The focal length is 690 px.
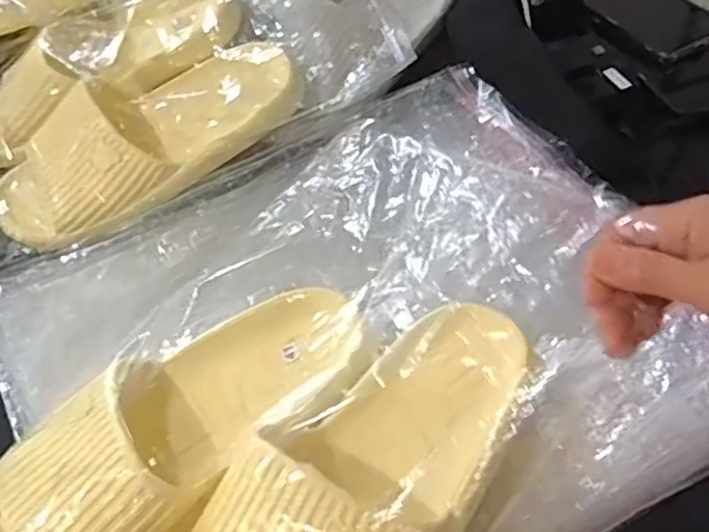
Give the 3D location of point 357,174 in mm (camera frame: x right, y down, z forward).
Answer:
(2, -59, 438)

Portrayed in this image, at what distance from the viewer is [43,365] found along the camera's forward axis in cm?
43.1

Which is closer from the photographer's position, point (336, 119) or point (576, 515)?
point (576, 515)

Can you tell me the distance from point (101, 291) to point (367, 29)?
30.3cm

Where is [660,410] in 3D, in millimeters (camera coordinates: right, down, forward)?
(169, 79, 384)

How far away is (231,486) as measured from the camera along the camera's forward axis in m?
0.337

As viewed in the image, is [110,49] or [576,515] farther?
[110,49]

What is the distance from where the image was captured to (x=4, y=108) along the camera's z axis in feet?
1.786

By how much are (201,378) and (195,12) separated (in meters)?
0.315

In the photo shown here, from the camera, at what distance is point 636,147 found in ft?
1.767

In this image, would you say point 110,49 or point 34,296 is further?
point 110,49

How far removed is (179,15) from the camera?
565 mm

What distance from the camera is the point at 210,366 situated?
0.426 metres

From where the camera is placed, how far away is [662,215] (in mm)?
318

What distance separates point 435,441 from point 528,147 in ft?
0.724

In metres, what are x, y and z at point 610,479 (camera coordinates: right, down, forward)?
(0.135, 0.112, 0.370)

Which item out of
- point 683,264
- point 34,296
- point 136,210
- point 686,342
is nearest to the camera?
point 683,264

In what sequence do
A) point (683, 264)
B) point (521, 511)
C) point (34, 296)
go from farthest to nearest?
point (34, 296)
point (521, 511)
point (683, 264)

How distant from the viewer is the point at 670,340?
396mm

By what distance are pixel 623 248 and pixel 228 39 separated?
14.45 inches

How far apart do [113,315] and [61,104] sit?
0.599 feet

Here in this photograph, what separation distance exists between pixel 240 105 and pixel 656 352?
333 millimetres

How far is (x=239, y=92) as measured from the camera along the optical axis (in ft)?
1.719
